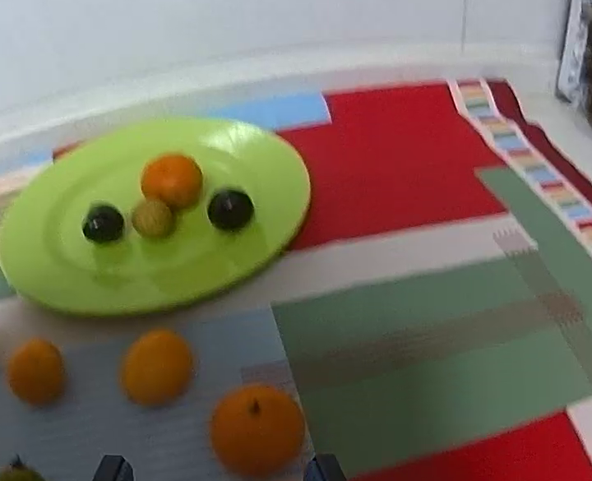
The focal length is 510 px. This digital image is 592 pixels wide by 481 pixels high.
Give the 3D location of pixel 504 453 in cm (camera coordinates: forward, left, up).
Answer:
(20.9, -10.2, -9.4)

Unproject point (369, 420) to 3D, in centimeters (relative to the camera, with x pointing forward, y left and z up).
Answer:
(22.5, -3.6, -8.3)

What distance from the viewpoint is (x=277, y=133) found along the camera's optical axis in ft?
1.375

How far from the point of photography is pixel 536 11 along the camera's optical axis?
18.05 inches

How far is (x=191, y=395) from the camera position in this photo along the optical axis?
9.31 inches

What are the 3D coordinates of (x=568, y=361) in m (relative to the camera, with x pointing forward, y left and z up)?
(0.248, -0.154, -0.059)

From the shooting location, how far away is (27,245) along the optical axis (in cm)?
30.9

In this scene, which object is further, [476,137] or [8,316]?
[476,137]

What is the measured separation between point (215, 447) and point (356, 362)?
0.286 ft

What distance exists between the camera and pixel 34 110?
0.394 m

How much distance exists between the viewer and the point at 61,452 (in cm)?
21.0

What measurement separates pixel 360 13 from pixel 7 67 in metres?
0.308

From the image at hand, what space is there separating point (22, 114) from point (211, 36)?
17.8cm

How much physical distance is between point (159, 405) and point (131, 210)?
0.163m

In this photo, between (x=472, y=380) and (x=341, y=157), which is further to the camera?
(x=341, y=157)

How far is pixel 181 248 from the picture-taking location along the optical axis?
1.028ft

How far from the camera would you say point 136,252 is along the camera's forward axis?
31.4 cm

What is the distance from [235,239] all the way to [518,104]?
333mm

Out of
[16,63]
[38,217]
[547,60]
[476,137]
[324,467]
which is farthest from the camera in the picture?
[547,60]

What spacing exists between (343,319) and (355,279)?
0.032 metres

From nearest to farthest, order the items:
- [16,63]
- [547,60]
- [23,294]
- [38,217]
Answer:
[23,294] < [38,217] < [16,63] < [547,60]

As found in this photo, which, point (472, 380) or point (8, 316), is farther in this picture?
point (8, 316)

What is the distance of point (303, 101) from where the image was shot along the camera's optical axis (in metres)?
0.440
